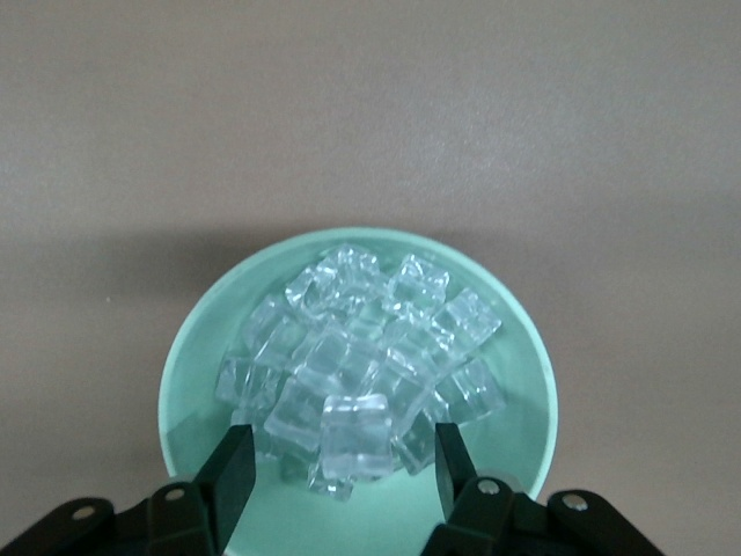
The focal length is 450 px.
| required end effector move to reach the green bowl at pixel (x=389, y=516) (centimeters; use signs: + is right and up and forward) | (2, -4, 1) |
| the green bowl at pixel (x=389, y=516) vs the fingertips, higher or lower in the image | lower |
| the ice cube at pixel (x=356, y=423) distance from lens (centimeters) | 18 |
